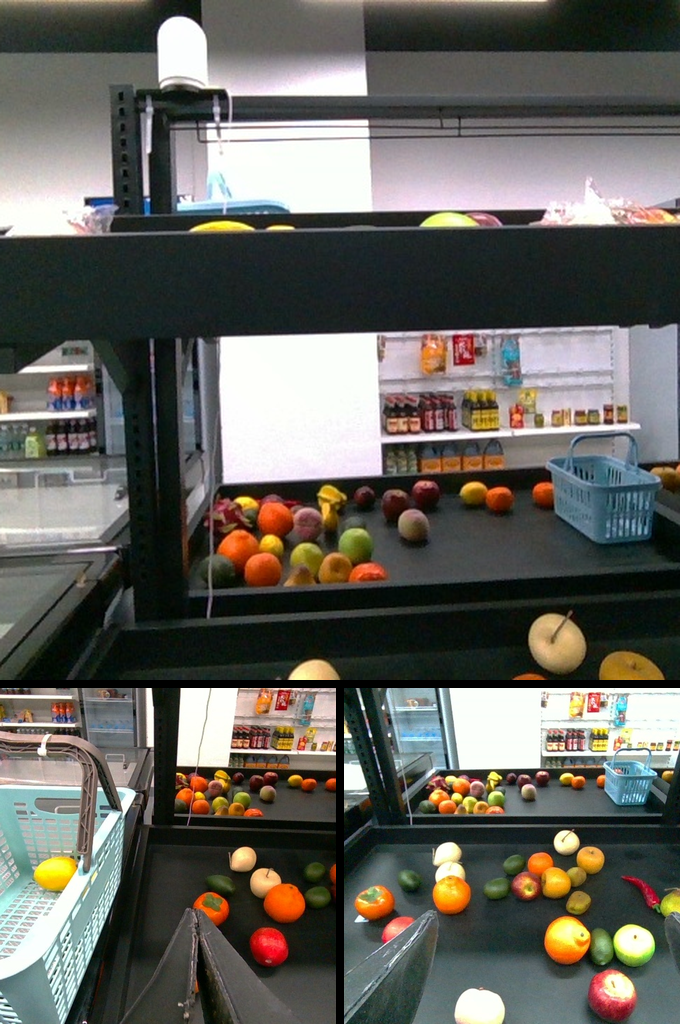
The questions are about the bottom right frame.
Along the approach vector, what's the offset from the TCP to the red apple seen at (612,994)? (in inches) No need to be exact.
about 8in
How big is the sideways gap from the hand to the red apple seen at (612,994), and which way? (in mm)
right by 136mm
